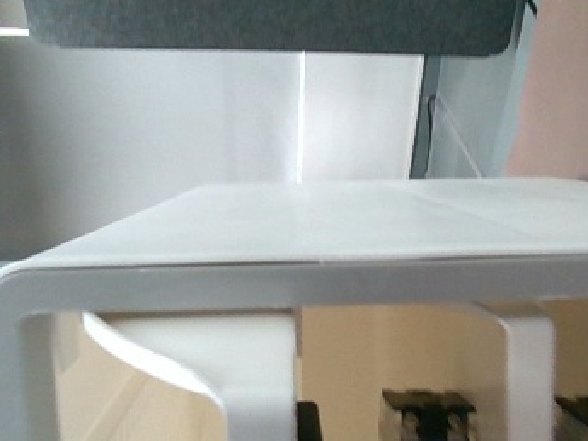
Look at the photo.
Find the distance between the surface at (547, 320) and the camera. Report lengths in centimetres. 16.6
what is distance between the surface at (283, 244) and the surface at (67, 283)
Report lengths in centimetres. 5.5
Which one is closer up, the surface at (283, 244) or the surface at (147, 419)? surface at (283, 244)
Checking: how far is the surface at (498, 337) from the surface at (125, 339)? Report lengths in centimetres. 9.7
